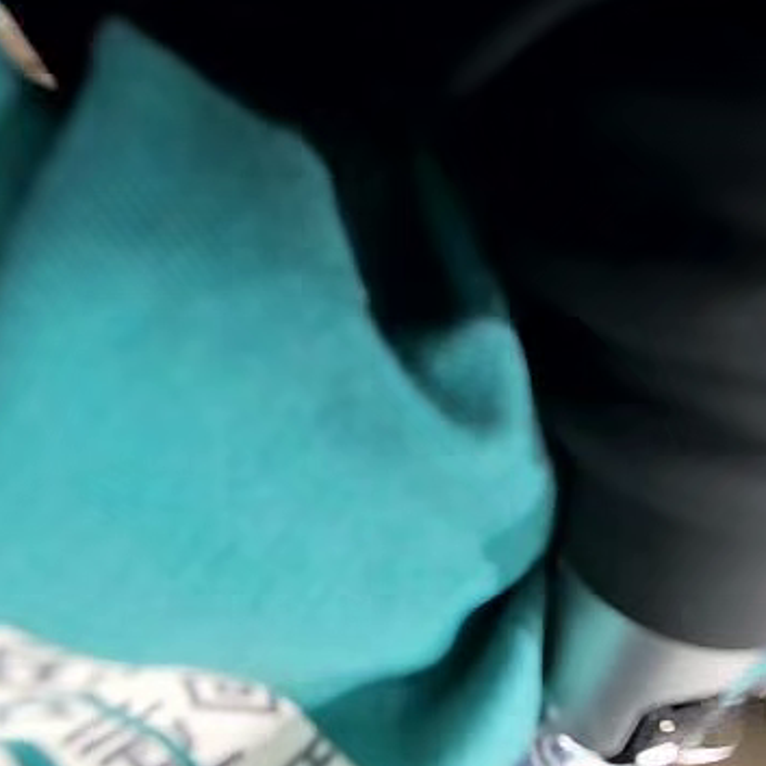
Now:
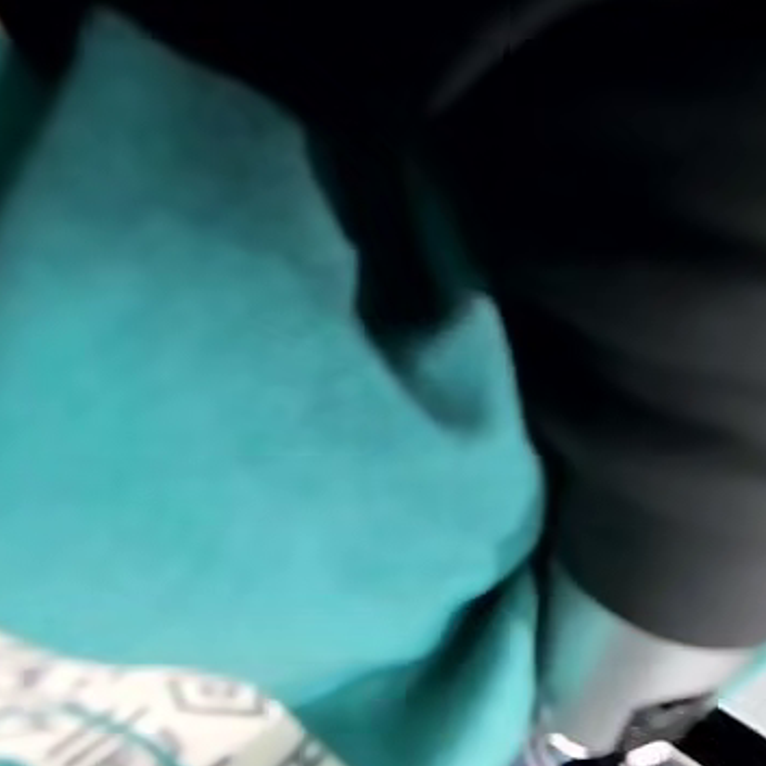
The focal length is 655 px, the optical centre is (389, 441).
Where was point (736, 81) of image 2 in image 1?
on the gripper
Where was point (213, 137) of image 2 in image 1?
moved
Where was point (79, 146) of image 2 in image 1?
moved
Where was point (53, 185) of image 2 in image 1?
moved
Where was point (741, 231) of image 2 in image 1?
on the gripper
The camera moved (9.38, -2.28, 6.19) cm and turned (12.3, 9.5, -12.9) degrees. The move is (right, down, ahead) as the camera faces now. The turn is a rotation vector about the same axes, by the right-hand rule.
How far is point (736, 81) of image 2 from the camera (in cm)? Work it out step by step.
Match in image 1: it moves with the camera, so can't triangulate
Estimated depth ~ 6.6 cm
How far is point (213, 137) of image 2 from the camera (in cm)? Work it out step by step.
Match in image 1: it moved, so can't triangulate
Estimated depth ~ 7.7 cm
